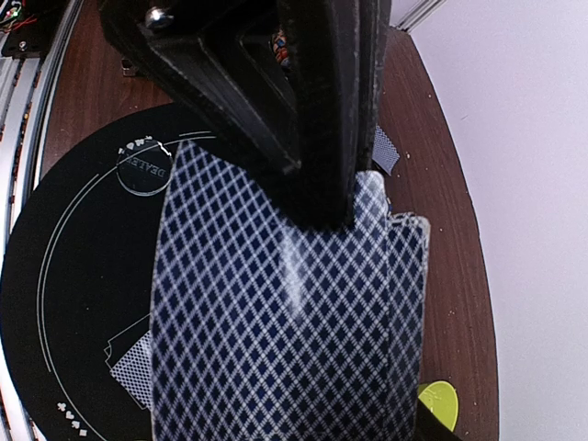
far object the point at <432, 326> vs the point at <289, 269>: the point at <432, 326>
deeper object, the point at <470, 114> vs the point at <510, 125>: the point at <470, 114>
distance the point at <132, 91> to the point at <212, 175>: 12.7 inches
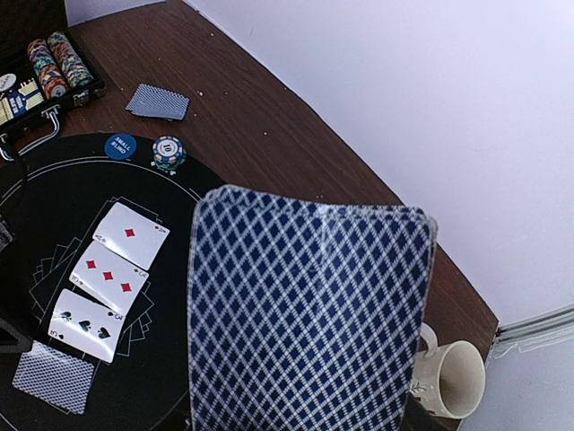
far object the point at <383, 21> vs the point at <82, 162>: the point at <383, 21>
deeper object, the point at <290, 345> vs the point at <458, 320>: the point at <458, 320>
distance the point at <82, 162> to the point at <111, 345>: 9.9 inches
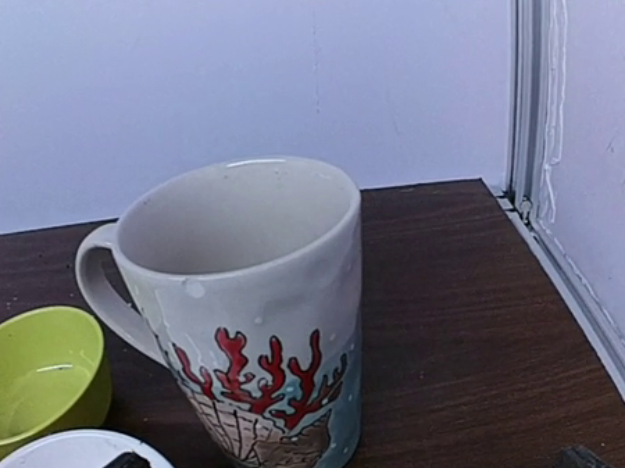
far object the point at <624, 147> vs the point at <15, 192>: the point at <15, 192>
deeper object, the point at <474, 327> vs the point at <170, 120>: the point at <170, 120>
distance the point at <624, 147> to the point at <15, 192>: 24.7 inches
